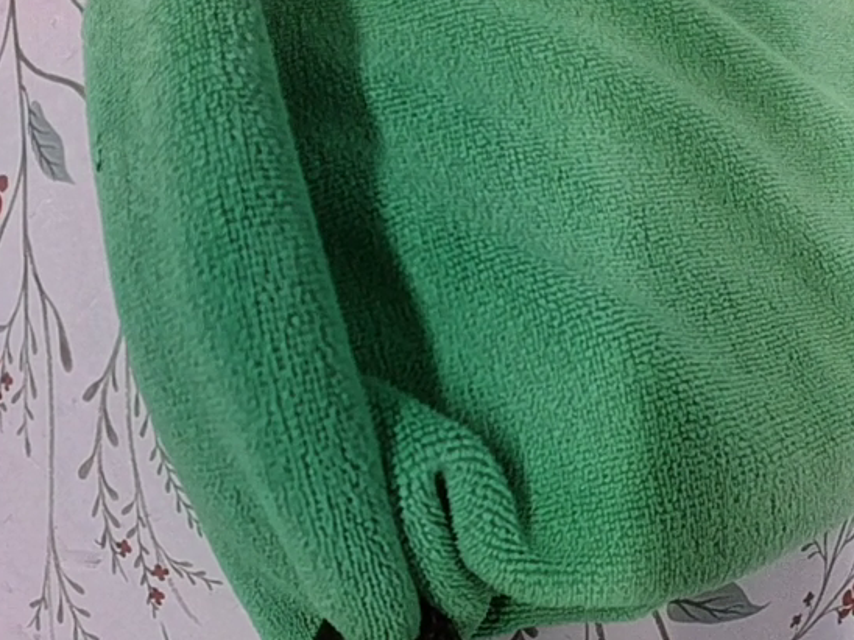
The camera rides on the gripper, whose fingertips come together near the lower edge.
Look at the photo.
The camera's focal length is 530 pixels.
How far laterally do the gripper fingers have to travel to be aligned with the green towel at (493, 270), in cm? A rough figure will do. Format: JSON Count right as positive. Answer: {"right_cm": 2}
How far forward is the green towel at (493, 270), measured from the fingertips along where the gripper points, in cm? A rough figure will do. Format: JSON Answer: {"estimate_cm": 2}
